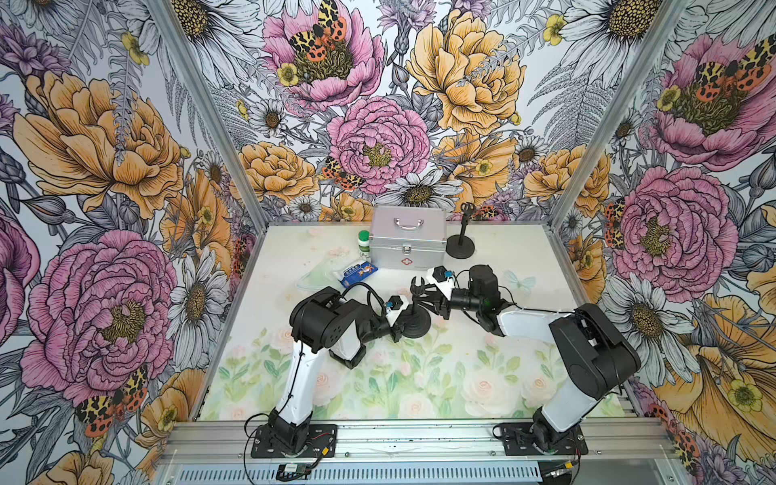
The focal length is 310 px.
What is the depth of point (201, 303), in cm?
88.8
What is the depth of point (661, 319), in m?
0.782
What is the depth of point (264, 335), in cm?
93.9
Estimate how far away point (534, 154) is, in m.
1.039
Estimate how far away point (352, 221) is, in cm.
128.2
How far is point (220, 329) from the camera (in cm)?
99.2
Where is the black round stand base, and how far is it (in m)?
(452, 246), 1.157 m
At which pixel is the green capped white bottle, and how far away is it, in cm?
(363, 239), 105.6 cm
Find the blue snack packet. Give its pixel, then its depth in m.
(355, 275), 1.051 m
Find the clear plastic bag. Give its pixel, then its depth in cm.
(325, 275), 107.6 cm
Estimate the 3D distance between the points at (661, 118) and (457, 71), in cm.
52.8
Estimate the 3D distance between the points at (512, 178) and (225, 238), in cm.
101.8
